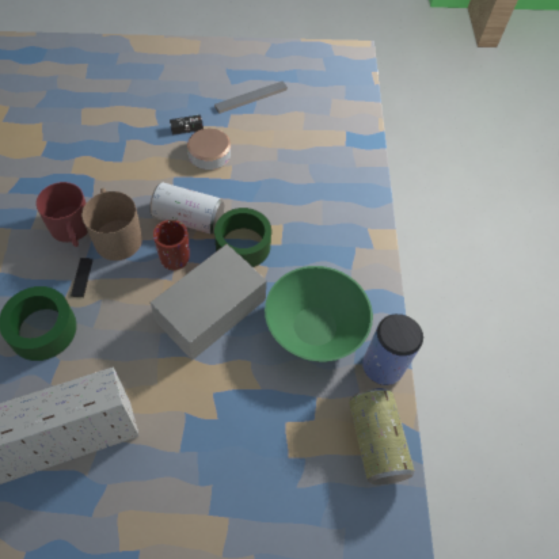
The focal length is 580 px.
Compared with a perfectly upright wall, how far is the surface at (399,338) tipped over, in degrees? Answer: 90°
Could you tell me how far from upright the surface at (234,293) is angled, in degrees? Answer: 89°
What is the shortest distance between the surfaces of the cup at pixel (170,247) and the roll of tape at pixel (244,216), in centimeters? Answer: 5 cm
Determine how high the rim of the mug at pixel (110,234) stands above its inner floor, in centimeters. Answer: 8 cm
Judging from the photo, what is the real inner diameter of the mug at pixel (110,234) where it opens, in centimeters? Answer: 9 cm
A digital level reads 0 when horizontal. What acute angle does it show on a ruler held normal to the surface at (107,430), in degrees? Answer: 0°
